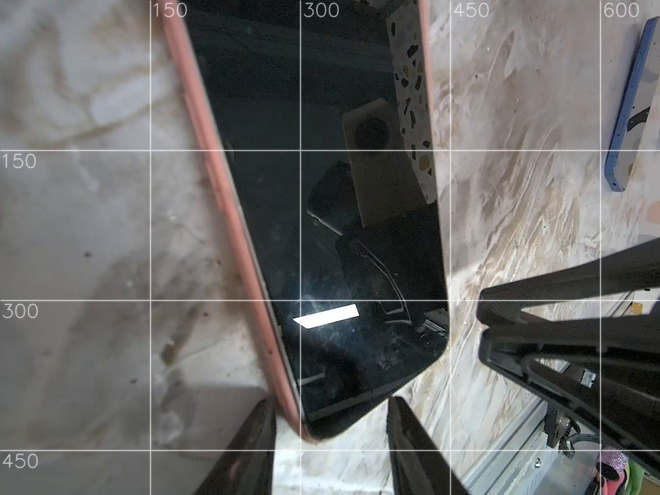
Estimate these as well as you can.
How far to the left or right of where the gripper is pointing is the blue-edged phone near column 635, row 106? 30.4 centimetres to the right
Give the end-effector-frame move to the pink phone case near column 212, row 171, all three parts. 2.9 centimetres to the left; 7.3 centimetres up; 1.1 centimetres forward
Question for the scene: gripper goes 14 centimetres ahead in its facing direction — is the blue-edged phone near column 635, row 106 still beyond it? Yes
